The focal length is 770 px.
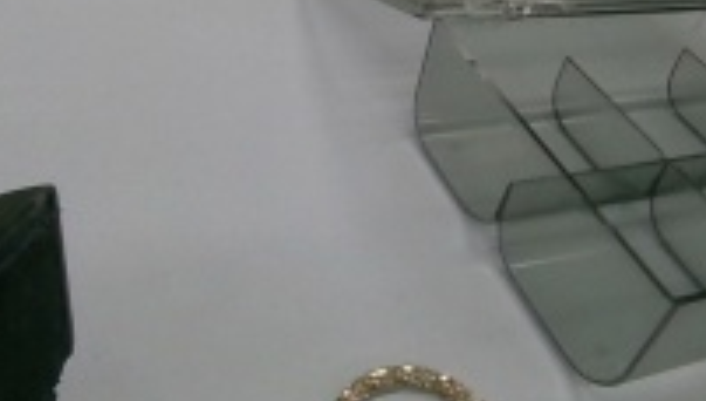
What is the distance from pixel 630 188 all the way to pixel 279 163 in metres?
0.114

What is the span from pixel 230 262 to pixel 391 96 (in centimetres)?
10.6

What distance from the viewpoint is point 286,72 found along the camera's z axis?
289 mm

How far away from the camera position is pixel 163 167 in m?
0.238

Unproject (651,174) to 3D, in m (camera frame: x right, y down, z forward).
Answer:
(0.096, -0.009, 0.248)

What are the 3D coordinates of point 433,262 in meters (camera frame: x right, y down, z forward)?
(0.024, 0.018, 0.231)

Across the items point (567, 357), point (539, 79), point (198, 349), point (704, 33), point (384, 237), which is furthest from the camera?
point (704, 33)

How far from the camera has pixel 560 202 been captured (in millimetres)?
206

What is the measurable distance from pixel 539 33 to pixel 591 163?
0.167 ft

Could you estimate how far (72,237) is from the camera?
211mm

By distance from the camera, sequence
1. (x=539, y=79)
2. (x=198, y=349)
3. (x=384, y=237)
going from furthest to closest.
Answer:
(x=539, y=79), (x=384, y=237), (x=198, y=349)

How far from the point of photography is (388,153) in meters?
0.265

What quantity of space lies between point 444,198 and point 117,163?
0.346ft

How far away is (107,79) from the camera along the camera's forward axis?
265 millimetres

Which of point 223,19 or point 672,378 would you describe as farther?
point 223,19

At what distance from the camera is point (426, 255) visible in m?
0.233

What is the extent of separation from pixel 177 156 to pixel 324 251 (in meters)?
0.059

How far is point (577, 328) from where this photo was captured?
0.216 metres

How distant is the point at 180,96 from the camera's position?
0.267 m

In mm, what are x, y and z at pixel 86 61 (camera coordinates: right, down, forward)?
(-97, -50, 271)

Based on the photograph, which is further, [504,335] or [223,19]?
[223,19]

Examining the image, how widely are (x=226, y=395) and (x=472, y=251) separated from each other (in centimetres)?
9.1

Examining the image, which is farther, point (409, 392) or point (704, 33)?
point (704, 33)
